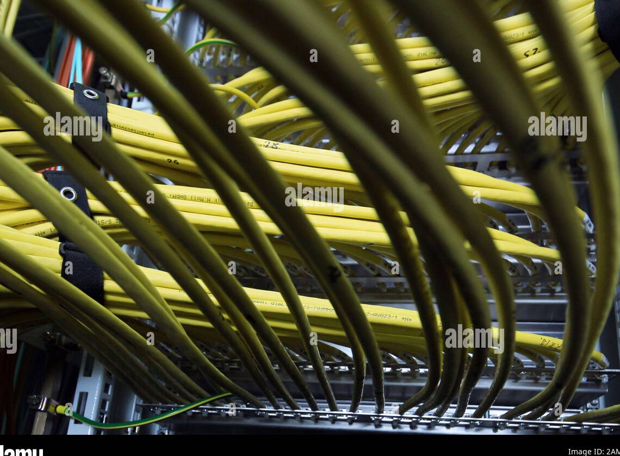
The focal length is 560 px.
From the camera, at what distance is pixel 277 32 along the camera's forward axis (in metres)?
0.24

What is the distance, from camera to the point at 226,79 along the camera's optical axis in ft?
3.60

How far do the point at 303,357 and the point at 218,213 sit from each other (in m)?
0.22

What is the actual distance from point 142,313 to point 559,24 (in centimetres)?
46

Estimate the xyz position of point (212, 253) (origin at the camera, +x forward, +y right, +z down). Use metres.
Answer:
(0.39, -0.07, 0.02)

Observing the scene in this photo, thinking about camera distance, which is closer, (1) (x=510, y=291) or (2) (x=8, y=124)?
(1) (x=510, y=291)

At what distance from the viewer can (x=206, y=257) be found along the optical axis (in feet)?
1.26

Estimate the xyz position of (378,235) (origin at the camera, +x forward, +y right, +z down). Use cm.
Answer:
(59, 7, 1)

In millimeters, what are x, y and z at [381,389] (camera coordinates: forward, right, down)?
(514, 66, 149)

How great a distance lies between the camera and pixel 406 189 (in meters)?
0.28

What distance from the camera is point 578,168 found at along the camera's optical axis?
0.87m

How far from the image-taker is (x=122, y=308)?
56 centimetres

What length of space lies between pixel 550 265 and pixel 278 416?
0.38 meters

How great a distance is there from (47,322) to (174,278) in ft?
0.95

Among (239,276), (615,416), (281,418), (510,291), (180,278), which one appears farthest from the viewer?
(239,276)

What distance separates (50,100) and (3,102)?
0.04 m

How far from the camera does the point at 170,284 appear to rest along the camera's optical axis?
0.57 meters

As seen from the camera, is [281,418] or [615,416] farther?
[281,418]

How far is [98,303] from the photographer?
0.50 metres

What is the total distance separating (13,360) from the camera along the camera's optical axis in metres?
0.89

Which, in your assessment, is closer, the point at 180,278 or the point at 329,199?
the point at 180,278

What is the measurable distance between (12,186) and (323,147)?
0.69 metres

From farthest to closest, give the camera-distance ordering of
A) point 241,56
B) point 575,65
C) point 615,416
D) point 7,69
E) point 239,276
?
point 241,56
point 239,276
point 615,416
point 7,69
point 575,65
